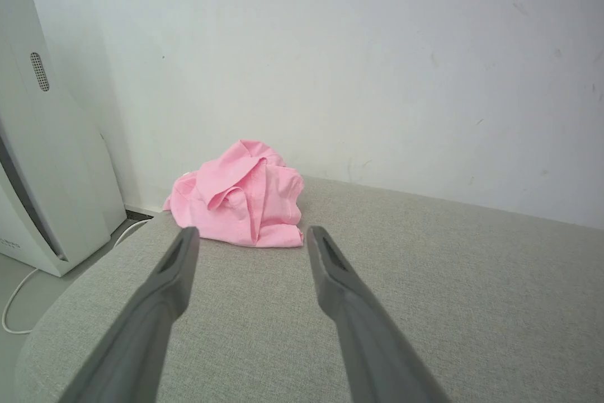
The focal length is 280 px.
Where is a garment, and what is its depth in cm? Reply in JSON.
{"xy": [236, 196], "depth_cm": 34.2}
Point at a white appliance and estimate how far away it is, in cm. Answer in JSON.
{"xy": [19, 168], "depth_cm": 64.5}
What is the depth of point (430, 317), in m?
0.258
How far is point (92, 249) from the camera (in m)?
0.908
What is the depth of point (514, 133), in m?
0.532
